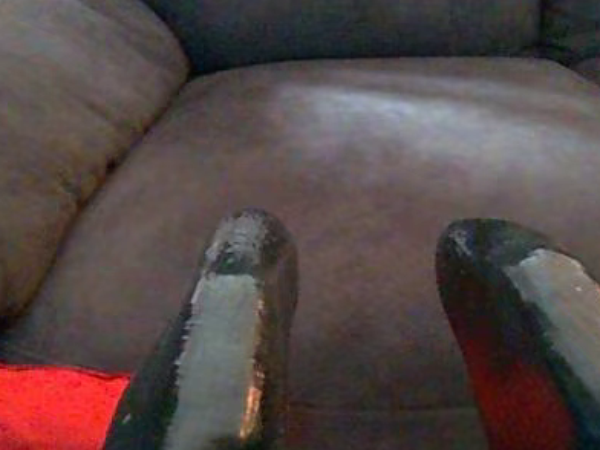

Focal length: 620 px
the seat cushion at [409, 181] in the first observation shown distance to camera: 18.3 inches
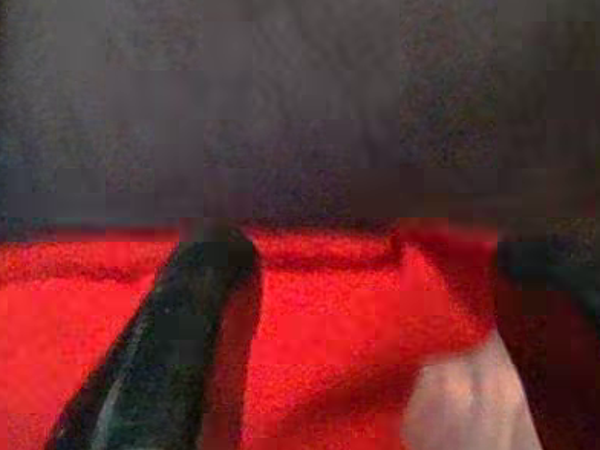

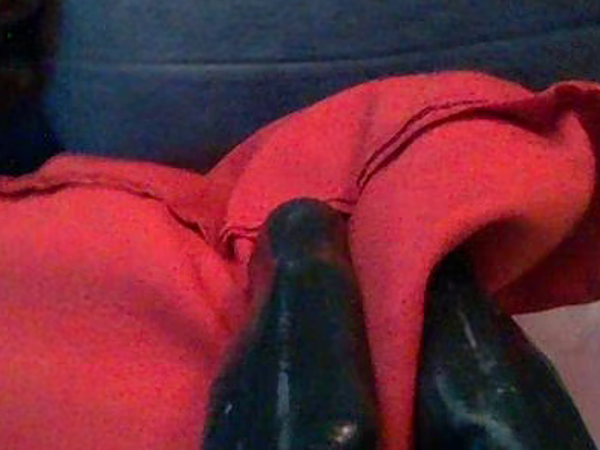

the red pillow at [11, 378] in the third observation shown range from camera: 4.0 inches
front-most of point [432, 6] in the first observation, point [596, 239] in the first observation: point [596, 239] in the first observation
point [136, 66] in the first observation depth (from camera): 25.2 inches
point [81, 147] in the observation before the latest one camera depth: 8.4 inches
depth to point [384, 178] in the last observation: 3.3 inches
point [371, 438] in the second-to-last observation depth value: 5.8 inches
